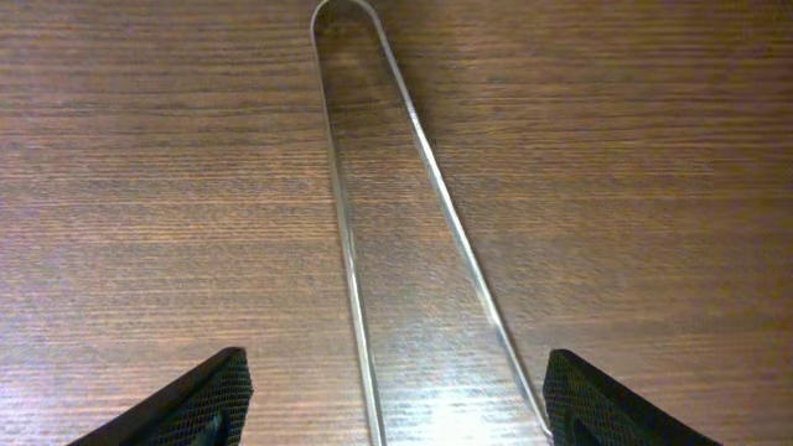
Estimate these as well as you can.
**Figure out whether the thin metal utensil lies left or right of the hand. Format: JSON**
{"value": "right"}

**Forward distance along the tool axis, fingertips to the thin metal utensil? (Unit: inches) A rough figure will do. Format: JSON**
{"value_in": 2}

